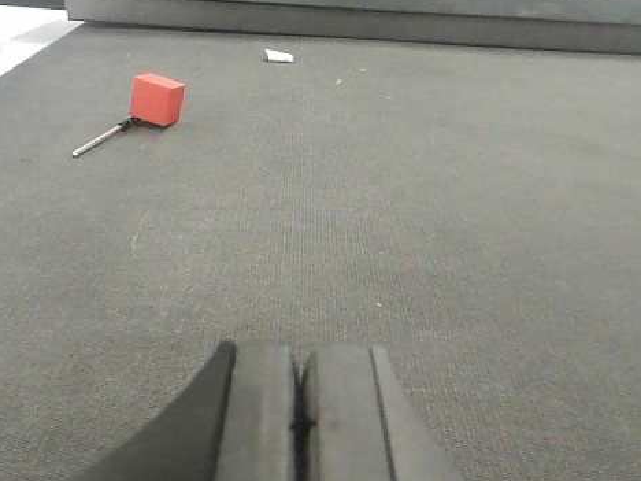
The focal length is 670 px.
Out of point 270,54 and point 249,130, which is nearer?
point 249,130

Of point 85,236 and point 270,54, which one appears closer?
point 85,236

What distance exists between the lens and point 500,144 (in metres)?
0.624

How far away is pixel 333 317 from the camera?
1.153 ft

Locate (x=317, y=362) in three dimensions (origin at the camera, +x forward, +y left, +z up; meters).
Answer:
(0.106, 0.001, -0.019)

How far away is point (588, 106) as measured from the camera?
0.752 metres

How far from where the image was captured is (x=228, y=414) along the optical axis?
92mm

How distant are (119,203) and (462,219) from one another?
0.772 feet

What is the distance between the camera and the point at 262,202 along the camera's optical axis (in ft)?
1.554

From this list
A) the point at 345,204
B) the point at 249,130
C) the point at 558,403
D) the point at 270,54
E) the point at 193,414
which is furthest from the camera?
the point at 270,54

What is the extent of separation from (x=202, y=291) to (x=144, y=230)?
8.2 cm

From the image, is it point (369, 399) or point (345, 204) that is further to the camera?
point (345, 204)

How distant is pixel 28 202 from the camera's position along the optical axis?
44.9cm

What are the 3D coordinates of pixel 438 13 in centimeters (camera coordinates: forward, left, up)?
(99.2, -17.0, 32.8)

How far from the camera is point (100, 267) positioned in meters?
0.379

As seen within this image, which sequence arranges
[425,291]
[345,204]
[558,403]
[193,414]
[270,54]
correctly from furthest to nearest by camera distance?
[270,54]
[345,204]
[425,291]
[558,403]
[193,414]

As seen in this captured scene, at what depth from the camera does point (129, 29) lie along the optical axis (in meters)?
1.005

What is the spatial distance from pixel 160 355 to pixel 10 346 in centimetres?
7.1

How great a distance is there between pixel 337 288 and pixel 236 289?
0.057 meters

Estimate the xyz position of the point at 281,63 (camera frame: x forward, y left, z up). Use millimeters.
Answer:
(846, 49, 221)

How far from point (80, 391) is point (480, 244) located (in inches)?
10.46

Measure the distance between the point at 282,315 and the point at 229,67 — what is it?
539 mm

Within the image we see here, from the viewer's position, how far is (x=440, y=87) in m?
0.794
